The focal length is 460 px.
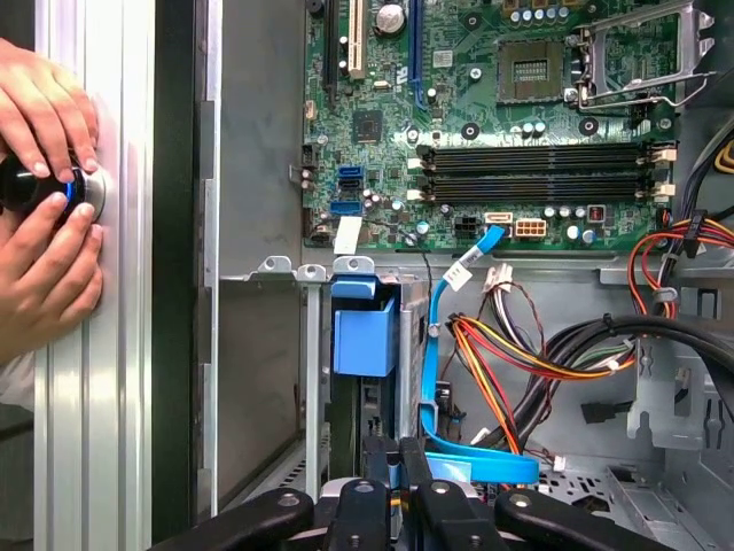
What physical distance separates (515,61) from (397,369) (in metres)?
0.228

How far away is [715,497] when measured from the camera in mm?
229

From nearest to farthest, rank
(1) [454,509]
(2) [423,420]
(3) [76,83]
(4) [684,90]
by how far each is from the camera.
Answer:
1. (1) [454,509]
2. (2) [423,420]
3. (4) [684,90]
4. (3) [76,83]

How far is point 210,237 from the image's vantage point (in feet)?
0.612

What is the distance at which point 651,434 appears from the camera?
24.8 centimetres

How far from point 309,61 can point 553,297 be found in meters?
0.244

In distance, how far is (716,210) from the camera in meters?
0.283

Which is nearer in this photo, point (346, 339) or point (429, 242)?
point (346, 339)

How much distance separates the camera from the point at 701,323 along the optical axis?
0.237 metres

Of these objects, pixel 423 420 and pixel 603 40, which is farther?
pixel 603 40

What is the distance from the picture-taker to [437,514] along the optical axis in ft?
0.326

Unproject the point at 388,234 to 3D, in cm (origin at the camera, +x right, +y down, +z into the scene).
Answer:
(1.5, -3.3, 32.3)

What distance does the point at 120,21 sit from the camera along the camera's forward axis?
386 millimetres

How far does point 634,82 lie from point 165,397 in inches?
12.14

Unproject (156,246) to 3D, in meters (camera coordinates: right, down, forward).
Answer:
(-0.086, -0.014, 0.185)

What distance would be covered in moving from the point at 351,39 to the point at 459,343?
217 millimetres

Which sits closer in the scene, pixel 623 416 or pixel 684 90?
pixel 684 90

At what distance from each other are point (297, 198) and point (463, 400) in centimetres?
19.0

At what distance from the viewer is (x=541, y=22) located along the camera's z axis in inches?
11.64

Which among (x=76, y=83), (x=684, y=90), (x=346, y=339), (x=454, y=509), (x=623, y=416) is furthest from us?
(x=76, y=83)

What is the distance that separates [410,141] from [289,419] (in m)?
0.213

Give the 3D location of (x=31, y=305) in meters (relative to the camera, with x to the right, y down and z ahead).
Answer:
(-0.271, 0.020, 0.362)

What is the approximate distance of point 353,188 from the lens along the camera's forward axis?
1.056 ft
